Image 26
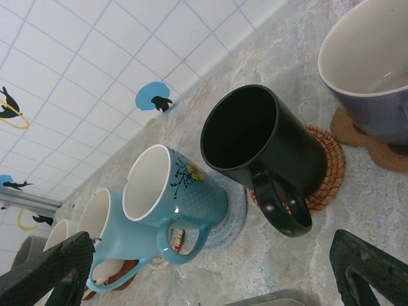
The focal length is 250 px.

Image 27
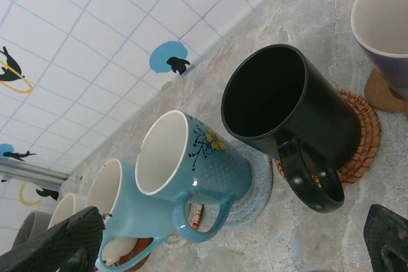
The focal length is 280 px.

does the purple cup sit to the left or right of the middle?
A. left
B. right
B. right
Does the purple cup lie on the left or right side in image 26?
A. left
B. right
B. right
